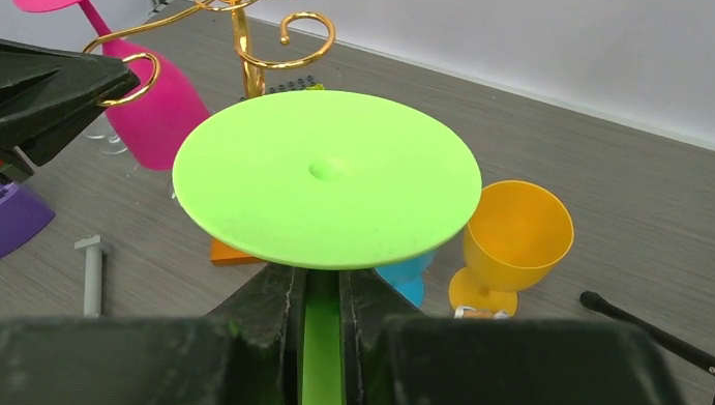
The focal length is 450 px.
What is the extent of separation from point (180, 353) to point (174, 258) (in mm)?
569

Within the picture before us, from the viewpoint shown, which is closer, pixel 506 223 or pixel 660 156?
pixel 506 223

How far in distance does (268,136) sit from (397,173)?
3.6 cm

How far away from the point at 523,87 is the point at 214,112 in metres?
0.490

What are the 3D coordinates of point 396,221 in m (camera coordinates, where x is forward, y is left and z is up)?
(0.100, -0.009, -0.004)

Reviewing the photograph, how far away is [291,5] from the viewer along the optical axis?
0.794 m

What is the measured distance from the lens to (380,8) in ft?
2.355

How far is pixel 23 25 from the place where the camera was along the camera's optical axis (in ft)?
2.348

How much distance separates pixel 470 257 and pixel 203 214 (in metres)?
0.331

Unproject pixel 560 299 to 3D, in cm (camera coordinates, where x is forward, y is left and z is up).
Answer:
(50.9, -22.4, -10.8)

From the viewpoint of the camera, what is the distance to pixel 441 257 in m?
0.545

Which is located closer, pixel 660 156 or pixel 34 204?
pixel 34 204

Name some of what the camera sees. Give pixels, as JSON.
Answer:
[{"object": "yellow glass", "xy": [513, 240]}]

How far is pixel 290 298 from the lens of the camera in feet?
0.294

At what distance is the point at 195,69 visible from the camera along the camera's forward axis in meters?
0.757

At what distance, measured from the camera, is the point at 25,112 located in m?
0.222

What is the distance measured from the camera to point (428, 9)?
0.680 metres

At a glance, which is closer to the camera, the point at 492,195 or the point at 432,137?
the point at 432,137
